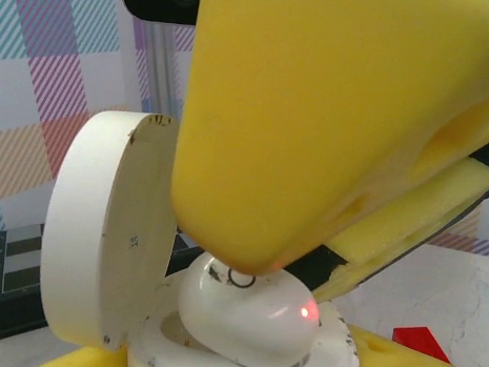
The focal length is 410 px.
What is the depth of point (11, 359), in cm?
38.1
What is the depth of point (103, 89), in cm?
68.2
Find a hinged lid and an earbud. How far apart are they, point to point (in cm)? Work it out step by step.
Hinged lid: pixel (102, 236), depth ~ 5.4 cm
Earbud: pixel (259, 322), depth ~ 5.7 cm
Difference in the image plane ~ 2.4 cm
Depth difference = 5.7 - 5.4 = 0.3 cm
Distance = sqrt(difference in the image plane**2 + depth difference**2) = sqrt(2.4**2 + 0.3**2) = 2.4 cm
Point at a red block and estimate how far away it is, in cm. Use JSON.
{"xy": [418, 338], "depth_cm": 36.2}
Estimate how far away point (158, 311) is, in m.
0.069
